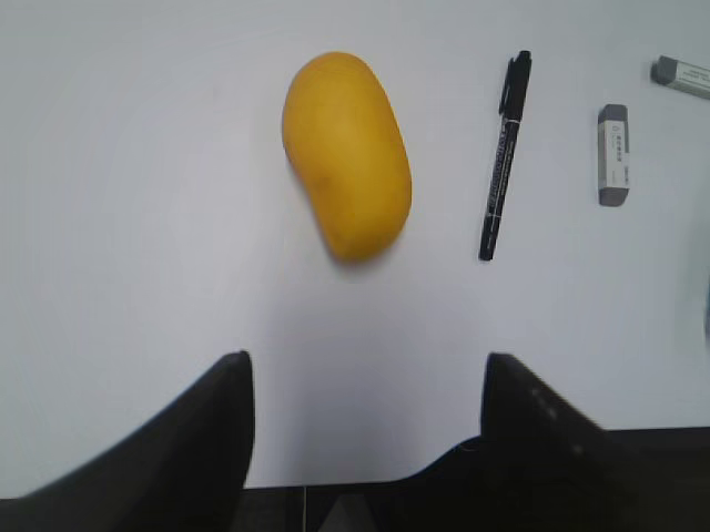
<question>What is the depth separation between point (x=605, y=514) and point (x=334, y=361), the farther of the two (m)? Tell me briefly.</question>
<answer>Just about 0.259 m.</answer>
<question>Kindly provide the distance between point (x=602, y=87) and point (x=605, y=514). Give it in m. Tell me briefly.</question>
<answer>Just about 0.359 m.</answer>
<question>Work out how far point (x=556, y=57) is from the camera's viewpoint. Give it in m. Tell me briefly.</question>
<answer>0.366 m from the camera.</answer>
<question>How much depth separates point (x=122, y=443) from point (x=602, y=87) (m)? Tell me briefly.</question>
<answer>Roughly 0.285 m.</answer>
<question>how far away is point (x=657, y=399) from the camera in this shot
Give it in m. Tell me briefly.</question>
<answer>The camera is 0.346 m from point (x=657, y=399).</answer>
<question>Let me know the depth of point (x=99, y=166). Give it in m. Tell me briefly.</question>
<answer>About 0.321 m.</answer>
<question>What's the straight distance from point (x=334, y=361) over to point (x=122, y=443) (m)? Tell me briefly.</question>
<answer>The distance is about 0.245 m.</answer>
